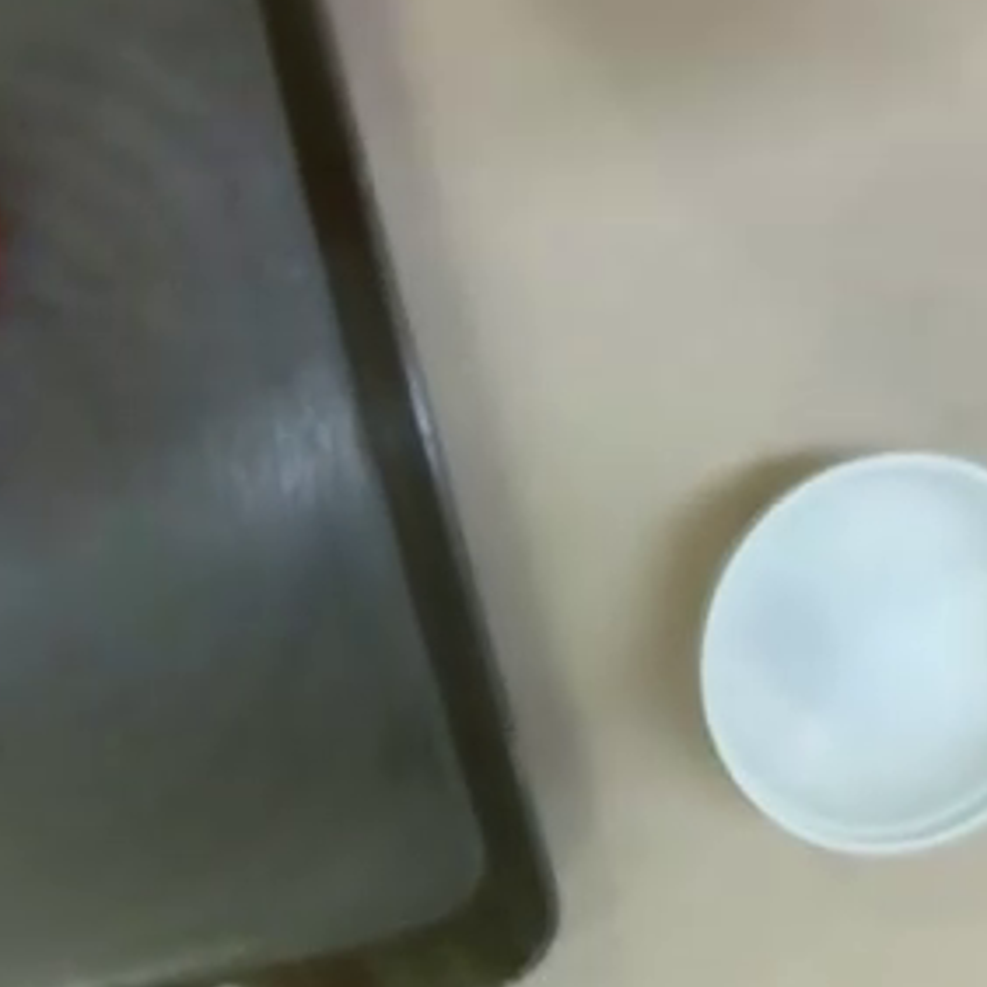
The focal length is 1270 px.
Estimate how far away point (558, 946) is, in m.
0.393
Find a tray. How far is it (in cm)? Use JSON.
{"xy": [43, 687], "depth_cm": 35.9}
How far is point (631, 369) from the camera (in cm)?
35.9
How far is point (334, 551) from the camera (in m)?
0.360
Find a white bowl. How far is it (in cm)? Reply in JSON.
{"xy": [890, 635], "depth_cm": 38.0}
